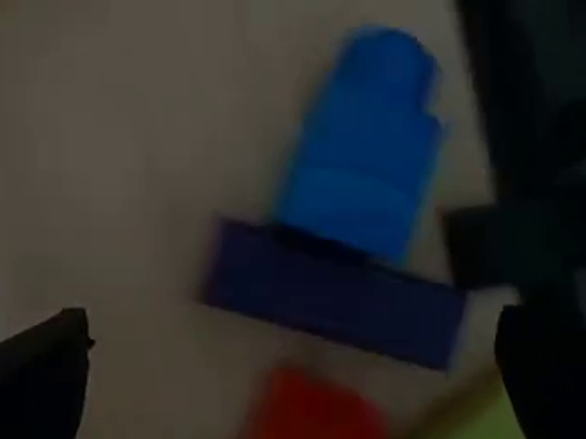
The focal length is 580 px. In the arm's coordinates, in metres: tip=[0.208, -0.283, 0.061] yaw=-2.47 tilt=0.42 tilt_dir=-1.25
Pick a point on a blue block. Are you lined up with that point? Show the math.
Blue block: at (285, 283)
Where the gripper would land: (260, 314)
Error right in the picture ≈ 0.006 m
Error up in the picture ≈ 0.009 m
Picture right, in the arm's axes = (cos(yaw), sin(yaw)) = (cos(-2.47), sin(-2.47)) = (-0.783, -0.622)
Picture up, in the arm's axes = (-sin(yaw), cos(yaw)) = (0.622, -0.783)
Move = error right * picture right + error up * picture up = 0.006 * (-0.783, -0.622) + 0.009 * (0.622, -0.783) = (0.001, -0.011) m
Goal = tip + move = (0.208, -0.283) + (0.001, -0.011) = (0.209, -0.294) m
Length of the move = sqrt(0.001^2 + (-0.011)^2) = 0.011 m
Lined up (within 0.02 m)? 0.011 < 0.02, so yes
